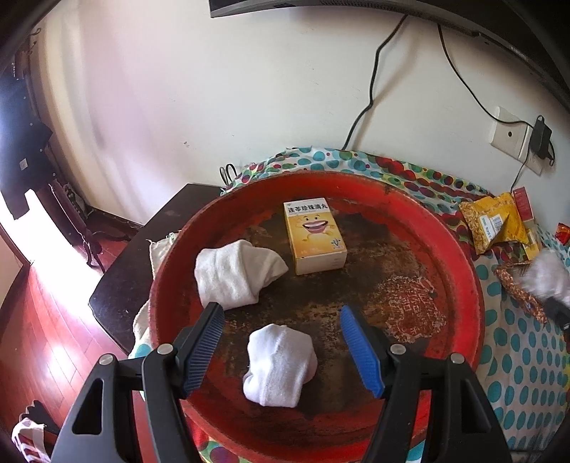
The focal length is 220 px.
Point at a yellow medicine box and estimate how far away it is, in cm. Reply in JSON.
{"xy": [315, 240], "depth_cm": 21.4}
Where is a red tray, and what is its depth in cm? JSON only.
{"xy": [398, 246], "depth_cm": 23.8}
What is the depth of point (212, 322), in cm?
9.6
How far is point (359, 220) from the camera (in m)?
0.272
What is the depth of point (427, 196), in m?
0.305
